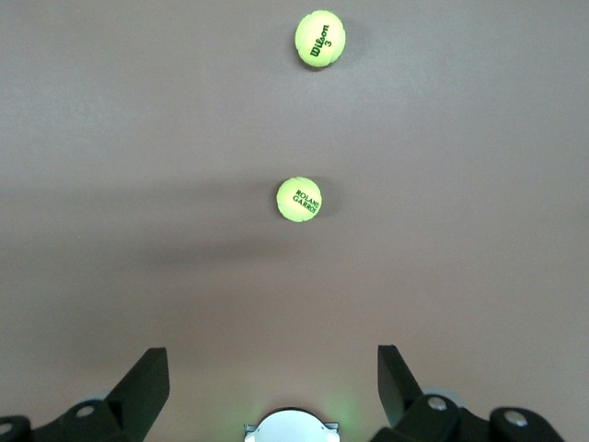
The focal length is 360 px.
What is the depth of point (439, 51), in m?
0.518
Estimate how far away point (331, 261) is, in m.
0.611
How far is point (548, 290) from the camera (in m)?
0.617
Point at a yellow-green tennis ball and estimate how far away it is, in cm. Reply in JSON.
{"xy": [299, 193], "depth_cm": 52.6}
